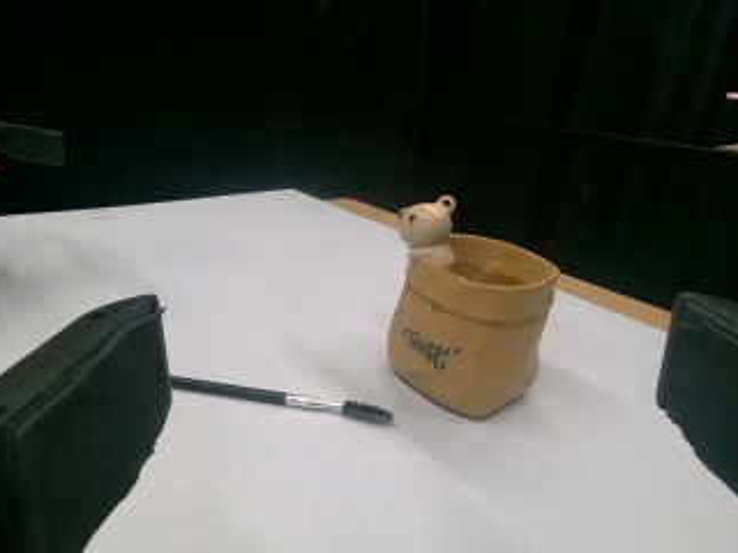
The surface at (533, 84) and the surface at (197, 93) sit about 1.014 meters from each other.
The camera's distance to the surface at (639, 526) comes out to 0.205 meters.
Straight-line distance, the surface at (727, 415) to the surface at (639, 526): 0.165 meters.
